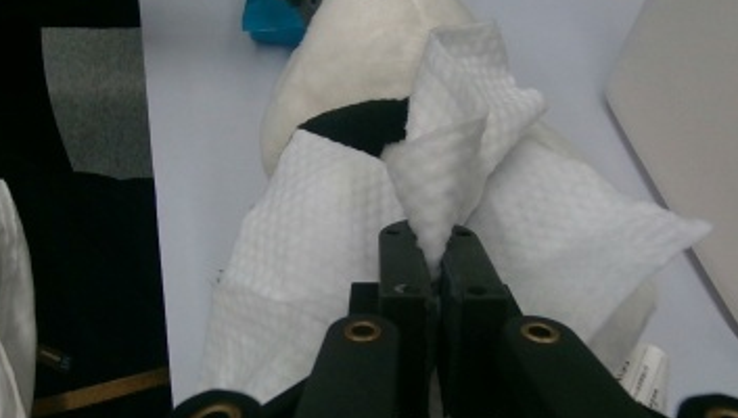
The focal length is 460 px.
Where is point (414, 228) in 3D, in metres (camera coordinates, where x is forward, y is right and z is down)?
(0.104, 0.011, 0.005)

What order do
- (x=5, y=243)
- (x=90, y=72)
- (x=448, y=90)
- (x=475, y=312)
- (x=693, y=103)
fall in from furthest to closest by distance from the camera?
(x=90, y=72) → (x=5, y=243) → (x=693, y=103) → (x=448, y=90) → (x=475, y=312)

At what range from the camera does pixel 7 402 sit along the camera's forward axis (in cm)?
25.6

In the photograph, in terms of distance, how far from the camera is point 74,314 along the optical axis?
0.32 metres

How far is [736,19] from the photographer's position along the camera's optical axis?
0.23 m

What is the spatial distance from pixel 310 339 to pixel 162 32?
37.2cm

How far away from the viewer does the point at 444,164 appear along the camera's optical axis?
0.320 feet

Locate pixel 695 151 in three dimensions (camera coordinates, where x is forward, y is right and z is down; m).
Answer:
(0.263, 0.192, -0.034)

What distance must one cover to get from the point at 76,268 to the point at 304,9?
254 mm

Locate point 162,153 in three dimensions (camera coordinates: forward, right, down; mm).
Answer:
(311, -140, -37)

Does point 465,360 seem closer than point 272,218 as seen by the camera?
Yes

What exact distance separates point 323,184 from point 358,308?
0.226ft

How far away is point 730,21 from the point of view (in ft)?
0.76

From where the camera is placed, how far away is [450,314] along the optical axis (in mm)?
81

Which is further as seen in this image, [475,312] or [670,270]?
[670,270]

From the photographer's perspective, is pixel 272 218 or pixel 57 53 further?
pixel 57 53

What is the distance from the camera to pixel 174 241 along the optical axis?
27.0 centimetres

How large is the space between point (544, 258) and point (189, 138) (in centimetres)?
27.1

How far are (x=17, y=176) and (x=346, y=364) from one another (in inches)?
14.89

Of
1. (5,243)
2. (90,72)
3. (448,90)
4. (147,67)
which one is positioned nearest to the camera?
(448,90)

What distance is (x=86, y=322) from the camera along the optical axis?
322 millimetres

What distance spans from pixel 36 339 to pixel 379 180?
0.29 metres

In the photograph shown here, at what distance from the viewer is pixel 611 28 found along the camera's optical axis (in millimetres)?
425
